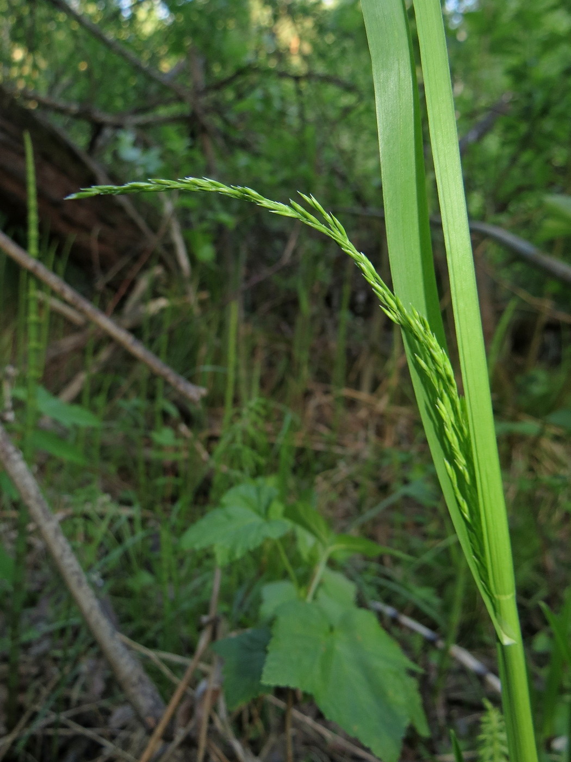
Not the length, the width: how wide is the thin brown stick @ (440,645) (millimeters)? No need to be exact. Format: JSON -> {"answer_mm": 8}
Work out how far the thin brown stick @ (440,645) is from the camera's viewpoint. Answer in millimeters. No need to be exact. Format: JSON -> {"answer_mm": 750}
